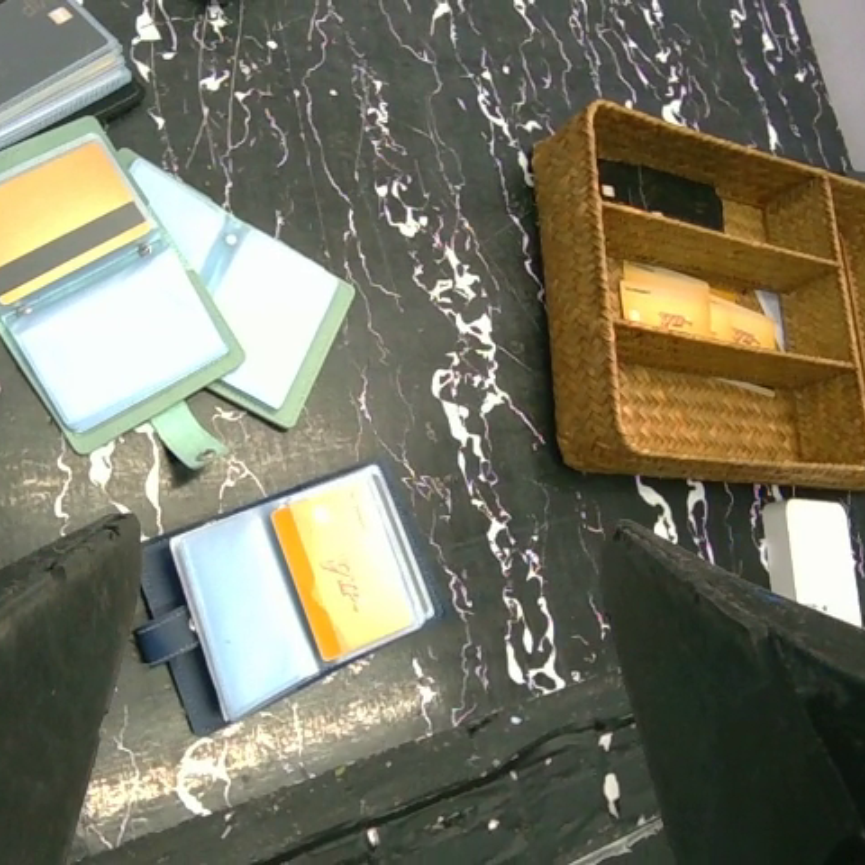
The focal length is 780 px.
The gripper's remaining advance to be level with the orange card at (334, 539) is 15.1 cm.
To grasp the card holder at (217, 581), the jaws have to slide left.
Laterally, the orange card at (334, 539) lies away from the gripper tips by 2.3 cm left.
